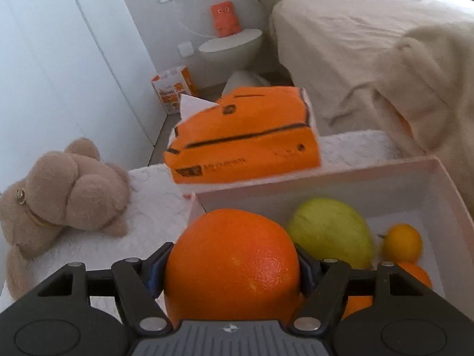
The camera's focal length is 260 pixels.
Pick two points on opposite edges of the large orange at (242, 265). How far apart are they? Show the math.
Actual size ≈ 5.6 cm
Edges: (165, 267), (299, 264)
Size in the image = √((299 - 165)² + (267 - 264)²) = 134 px
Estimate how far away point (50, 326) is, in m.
0.047
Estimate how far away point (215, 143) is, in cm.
24.4
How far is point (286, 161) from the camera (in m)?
0.233
